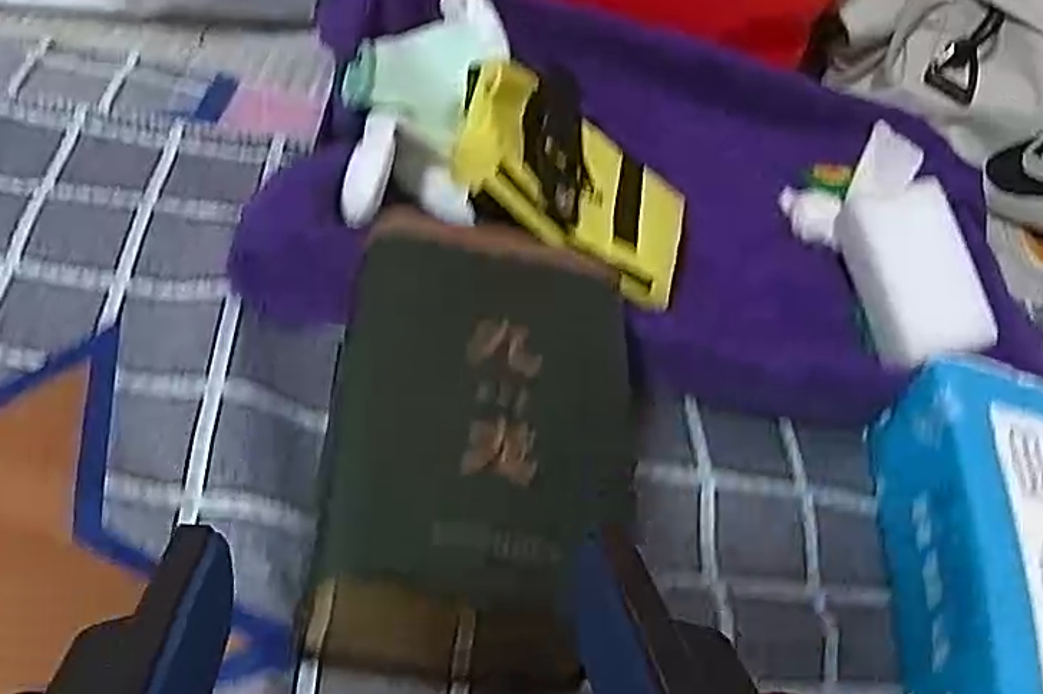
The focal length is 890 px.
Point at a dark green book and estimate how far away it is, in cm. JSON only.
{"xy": [475, 458], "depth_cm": 20.9}
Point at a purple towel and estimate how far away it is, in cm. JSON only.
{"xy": [746, 360], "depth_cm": 29.5}
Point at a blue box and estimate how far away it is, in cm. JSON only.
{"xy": [1017, 633], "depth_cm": 21.0}
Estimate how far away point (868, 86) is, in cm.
45.9
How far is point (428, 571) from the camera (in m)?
0.188
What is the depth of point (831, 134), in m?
0.442
